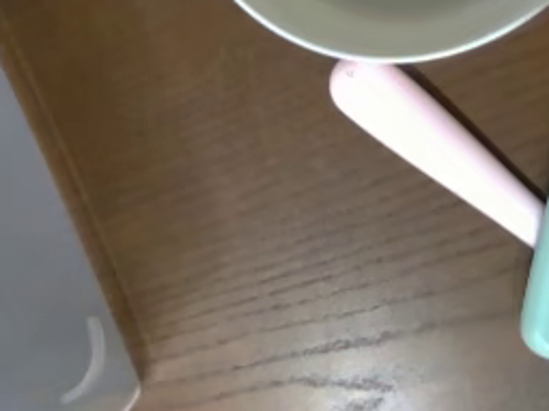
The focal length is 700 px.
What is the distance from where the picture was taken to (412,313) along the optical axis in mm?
236

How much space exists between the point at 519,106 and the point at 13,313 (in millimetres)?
163

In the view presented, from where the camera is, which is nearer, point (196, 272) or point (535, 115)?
point (535, 115)

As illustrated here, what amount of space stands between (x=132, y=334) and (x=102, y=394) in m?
0.028

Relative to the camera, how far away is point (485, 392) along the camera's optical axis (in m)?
0.235

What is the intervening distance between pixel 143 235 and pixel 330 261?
0.069m

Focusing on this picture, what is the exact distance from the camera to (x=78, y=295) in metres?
0.249

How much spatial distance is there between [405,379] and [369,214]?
0.060 m

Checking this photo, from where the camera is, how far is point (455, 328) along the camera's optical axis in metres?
0.233

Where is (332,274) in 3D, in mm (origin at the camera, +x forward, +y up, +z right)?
(240, -23, 20)

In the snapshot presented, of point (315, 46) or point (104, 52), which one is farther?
point (104, 52)

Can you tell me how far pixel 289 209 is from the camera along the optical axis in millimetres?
239

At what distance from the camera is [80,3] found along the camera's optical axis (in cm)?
24.4

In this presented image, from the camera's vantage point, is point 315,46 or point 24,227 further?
point 24,227

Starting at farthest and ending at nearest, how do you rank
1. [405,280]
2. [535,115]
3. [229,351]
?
[229,351] > [405,280] > [535,115]

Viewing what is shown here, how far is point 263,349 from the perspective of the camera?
0.829 feet

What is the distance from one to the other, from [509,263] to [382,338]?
0.050 meters

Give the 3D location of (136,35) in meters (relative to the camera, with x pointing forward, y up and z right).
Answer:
(0.241, 0.058, -0.047)

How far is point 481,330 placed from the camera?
0.231 m

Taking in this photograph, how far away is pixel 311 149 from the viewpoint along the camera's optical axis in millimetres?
233

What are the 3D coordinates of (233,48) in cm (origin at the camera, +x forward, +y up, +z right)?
(23.3, 5.3, -1.3)

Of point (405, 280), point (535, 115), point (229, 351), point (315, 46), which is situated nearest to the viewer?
point (315, 46)

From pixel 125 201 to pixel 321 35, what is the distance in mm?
103
